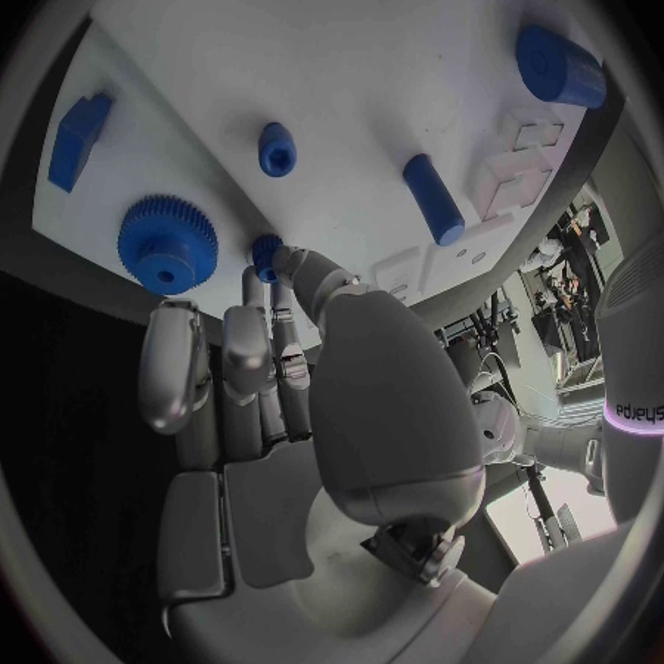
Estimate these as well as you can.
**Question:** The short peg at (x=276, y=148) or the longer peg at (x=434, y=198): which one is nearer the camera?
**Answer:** short peg

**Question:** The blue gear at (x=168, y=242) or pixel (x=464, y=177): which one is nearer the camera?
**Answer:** blue gear at (x=168, y=242)

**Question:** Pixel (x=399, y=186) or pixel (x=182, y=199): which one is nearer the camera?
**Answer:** pixel (x=182, y=199)

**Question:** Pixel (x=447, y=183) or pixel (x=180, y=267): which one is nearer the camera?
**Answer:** pixel (x=180, y=267)

